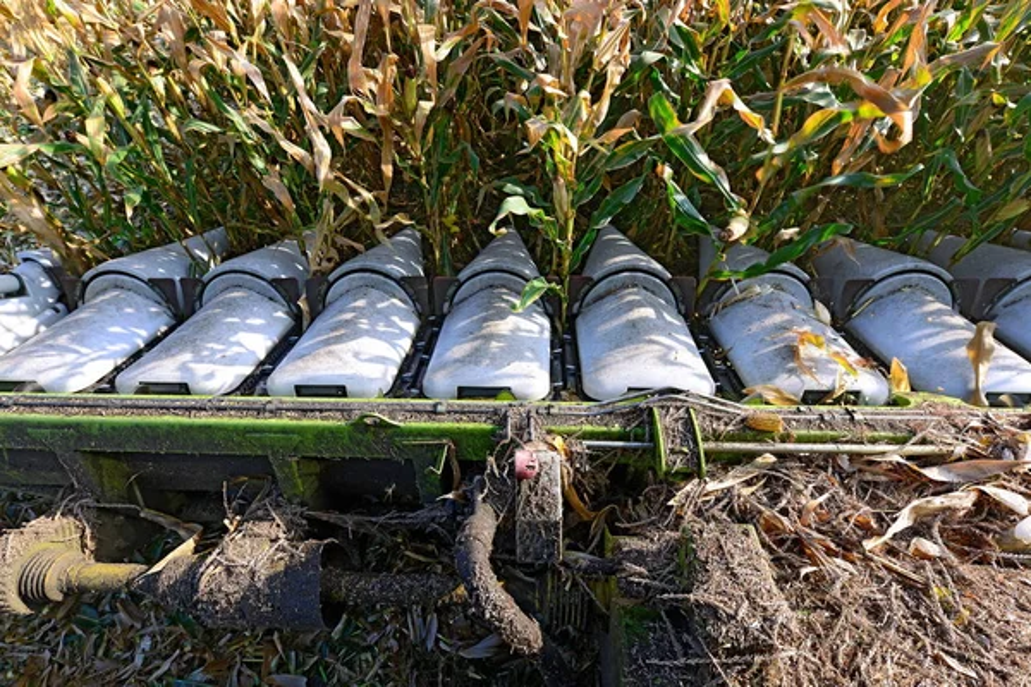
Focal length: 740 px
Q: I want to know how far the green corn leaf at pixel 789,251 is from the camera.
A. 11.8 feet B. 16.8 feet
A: A.
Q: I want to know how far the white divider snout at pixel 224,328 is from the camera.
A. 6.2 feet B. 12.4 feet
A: B.
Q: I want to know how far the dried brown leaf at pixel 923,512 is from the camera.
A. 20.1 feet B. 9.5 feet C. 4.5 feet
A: B.
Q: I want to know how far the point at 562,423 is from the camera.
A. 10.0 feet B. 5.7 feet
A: A.
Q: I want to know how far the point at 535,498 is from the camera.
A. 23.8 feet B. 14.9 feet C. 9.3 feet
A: C.
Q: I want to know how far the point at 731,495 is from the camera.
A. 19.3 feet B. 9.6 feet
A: B.
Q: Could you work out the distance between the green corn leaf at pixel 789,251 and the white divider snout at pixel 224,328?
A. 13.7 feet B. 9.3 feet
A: B.
